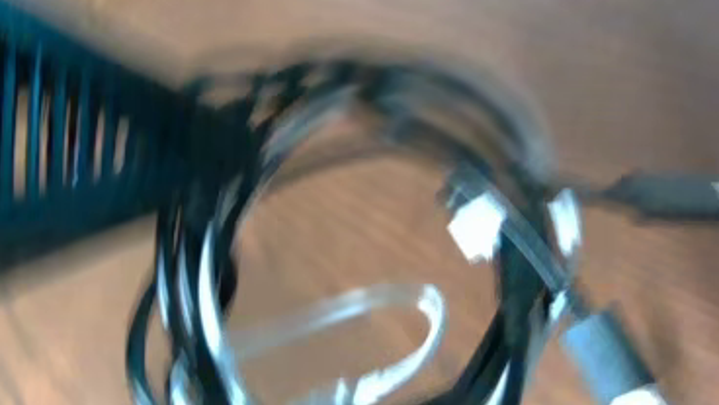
Point 178,239 is how far from point 686,28? In cm, please. Roughly is fine. Number only.
31
What distance separates point 686,28 from the camera? In cm, please. Roughly is fine. Number only.
35
the depth at point 372,382? In cm, please. Roughly is fine. Number only.
35
If I'm looking through this camera, how far away is point 178,239? In cm, please. Roughly is fine. Number only.
14
Tell me the distance from the viewpoint to point 682,306. In cm, please. Roughly is fine. Number only.
29
What is the depth value of point 380,243? In cm, please. Roughly is fine. Number only.
39
Identify whichever of point 297,208 and point 194,8 lies farther from the camera.
point 194,8
